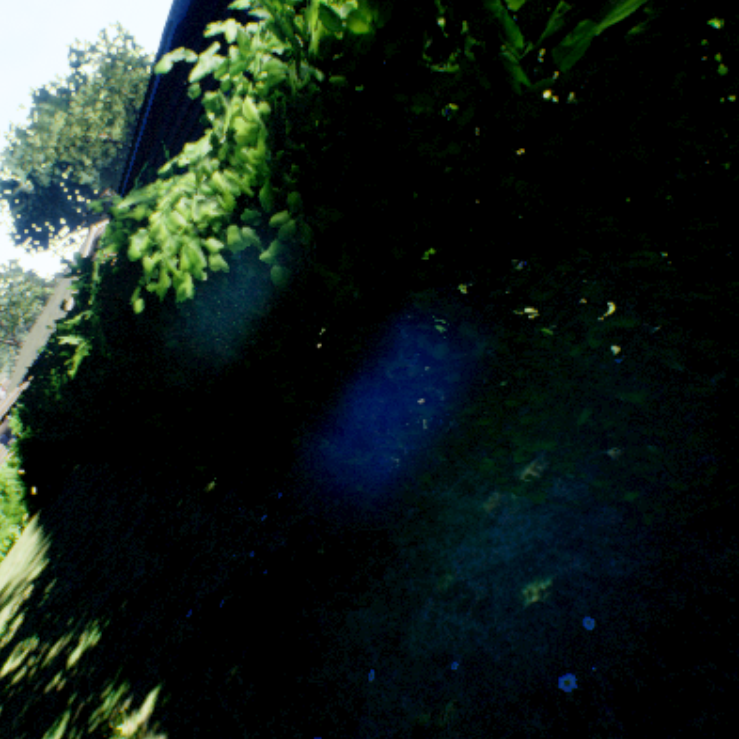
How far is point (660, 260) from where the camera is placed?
4.65 feet

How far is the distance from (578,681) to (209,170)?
2881 millimetres

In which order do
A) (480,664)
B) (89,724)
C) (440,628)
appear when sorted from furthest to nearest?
1. (89,724)
2. (440,628)
3. (480,664)

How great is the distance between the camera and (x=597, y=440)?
8.51 feet

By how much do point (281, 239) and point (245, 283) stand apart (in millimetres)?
1261

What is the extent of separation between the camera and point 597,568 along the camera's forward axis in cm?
337

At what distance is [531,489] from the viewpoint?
8.66 ft

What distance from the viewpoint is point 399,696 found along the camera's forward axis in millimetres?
3809

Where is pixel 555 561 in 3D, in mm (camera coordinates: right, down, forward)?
(1026, 1075, 3591)

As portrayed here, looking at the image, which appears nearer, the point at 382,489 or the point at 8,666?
the point at 382,489

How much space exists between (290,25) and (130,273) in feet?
7.15

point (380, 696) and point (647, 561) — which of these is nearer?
point (647, 561)

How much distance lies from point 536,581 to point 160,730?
13.8ft

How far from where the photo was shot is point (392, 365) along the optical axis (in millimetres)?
2897

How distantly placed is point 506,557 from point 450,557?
0.48 metres

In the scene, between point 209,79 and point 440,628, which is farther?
point 209,79

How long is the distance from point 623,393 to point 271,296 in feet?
5.83

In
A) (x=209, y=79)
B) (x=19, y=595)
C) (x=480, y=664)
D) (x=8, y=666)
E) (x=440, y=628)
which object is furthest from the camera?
(x=19, y=595)

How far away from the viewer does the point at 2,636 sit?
540 inches

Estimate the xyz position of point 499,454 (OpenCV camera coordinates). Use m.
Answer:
(0.52, 0.34, 2.57)

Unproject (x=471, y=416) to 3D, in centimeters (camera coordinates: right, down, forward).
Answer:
(51, 24, 324)

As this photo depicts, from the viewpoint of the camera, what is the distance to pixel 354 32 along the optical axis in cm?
153

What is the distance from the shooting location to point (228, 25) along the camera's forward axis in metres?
2.23
